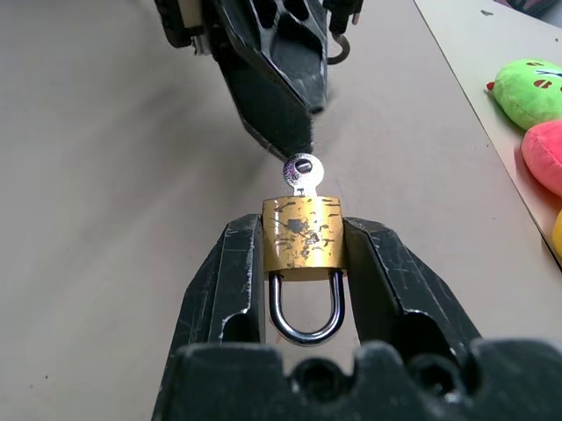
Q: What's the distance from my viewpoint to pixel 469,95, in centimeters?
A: 32 cm.
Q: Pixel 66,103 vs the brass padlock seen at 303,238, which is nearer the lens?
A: The brass padlock seen at 303,238.
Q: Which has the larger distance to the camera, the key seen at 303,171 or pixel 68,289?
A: Pixel 68,289.
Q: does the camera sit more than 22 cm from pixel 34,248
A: No.
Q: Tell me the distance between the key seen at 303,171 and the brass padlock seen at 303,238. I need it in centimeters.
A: 3 cm.
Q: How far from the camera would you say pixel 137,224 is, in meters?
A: 0.17 m.
